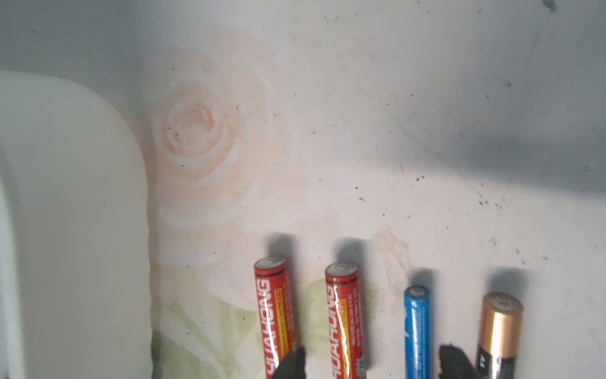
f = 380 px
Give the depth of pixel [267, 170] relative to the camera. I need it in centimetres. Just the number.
16.1
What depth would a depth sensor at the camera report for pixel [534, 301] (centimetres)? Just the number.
13.6
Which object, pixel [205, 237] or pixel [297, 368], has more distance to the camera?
pixel [205, 237]
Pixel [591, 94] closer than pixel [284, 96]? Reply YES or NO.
YES
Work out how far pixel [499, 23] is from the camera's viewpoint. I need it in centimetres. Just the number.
11.6
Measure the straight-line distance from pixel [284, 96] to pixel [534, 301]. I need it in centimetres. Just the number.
12.0
